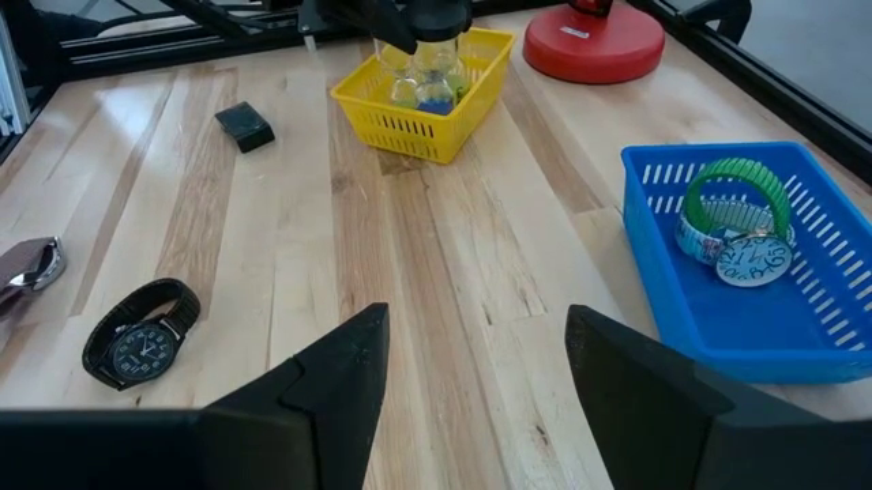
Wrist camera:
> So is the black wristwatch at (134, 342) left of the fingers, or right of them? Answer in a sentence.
To reach the black wristwatch at (134, 342), the hand has to go left.
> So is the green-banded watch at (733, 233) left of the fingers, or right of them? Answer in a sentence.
To reach the green-banded watch at (733, 233), the hand has to go right.
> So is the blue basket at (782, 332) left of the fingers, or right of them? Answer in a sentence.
To reach the blue basket at (782, 332), the hand has to go right.
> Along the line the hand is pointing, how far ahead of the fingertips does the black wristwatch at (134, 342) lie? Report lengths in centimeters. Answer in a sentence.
Only counting the approach direction, the black wristwatch at (134, 342) is forward of the fingertip plane by 12cm.
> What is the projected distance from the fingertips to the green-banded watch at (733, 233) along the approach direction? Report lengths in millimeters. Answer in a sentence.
The remaining forward travel before the fingers are even with the green-banded watch at (733, 233) is 166mm.
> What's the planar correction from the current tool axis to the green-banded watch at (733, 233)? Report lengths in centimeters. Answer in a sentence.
To line the gripper up with the green-banded watch at (733, 233) in its own frame, it should move 18cm to the right and 3cm down.
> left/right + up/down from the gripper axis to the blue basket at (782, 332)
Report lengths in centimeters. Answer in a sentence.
The alignment correction needed for the blue basket at (782, 332) in gripper coordinates is 19cm to the right and 8cm down.
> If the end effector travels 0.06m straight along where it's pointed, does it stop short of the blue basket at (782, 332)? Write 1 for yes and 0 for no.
1
